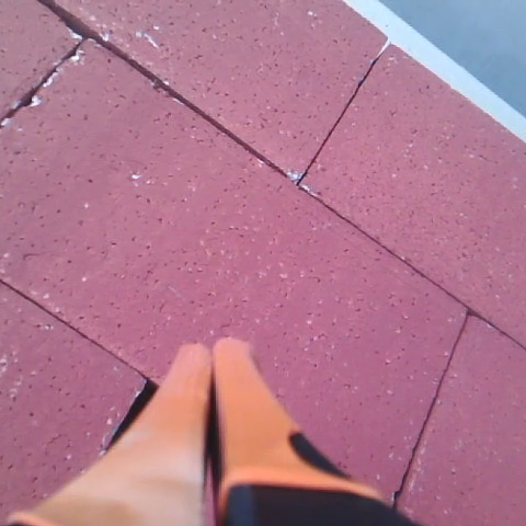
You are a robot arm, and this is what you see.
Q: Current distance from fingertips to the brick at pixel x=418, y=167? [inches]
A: 8.6 in
